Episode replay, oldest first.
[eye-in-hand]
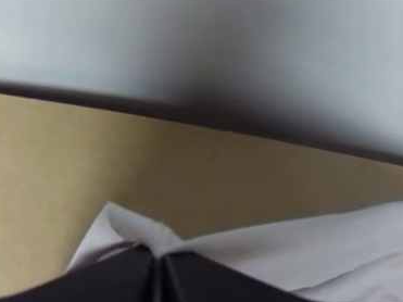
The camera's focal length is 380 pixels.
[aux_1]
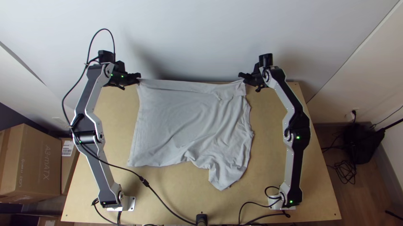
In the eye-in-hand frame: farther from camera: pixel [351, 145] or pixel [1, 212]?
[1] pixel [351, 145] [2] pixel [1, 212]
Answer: [1] pixel [351, 145]
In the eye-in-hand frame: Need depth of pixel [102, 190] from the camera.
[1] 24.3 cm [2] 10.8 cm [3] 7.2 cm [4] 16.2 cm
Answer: [1] 24.3 cm
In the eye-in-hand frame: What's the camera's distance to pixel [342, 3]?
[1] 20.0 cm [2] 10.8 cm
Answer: [1] 20.0 cm
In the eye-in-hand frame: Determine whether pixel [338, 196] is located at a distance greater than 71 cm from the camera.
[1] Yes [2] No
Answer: [2] No
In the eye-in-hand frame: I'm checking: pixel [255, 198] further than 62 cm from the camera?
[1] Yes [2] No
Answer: [2] No
